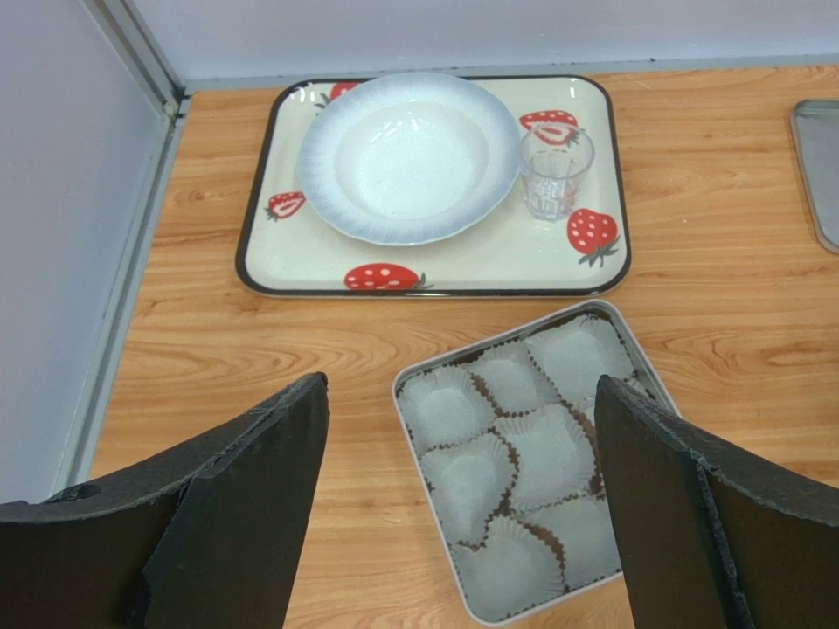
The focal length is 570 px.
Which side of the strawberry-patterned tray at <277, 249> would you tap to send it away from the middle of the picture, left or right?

right

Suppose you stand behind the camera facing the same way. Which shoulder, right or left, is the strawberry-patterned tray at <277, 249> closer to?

left

